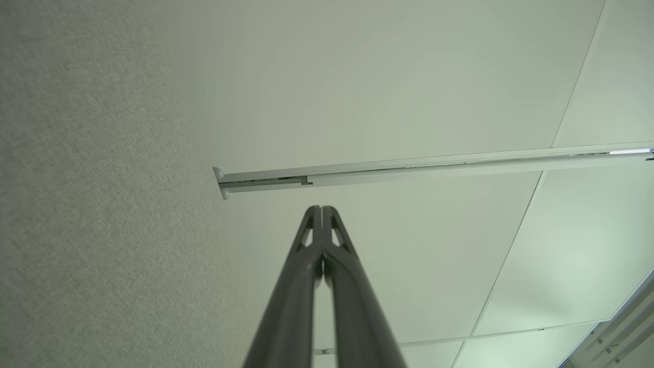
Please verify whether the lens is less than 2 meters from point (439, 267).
yes
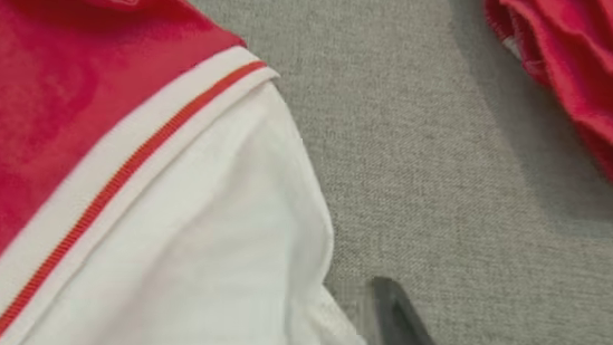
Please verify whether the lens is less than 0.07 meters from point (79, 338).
no
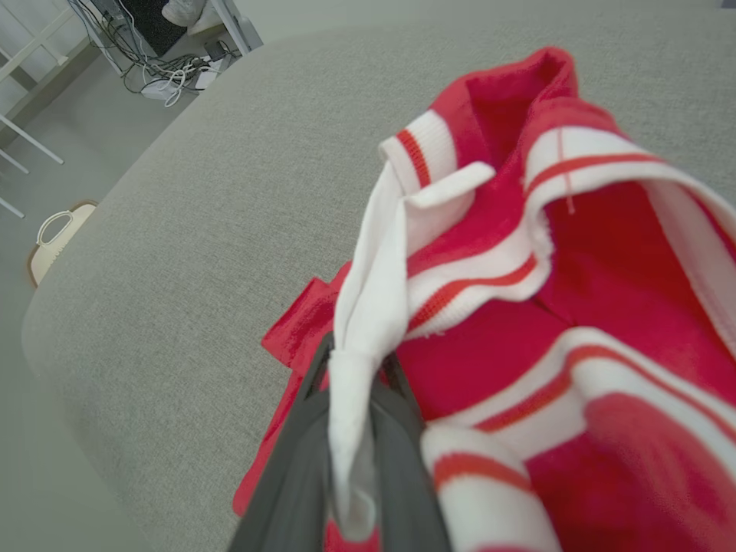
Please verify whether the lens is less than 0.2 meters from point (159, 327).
no
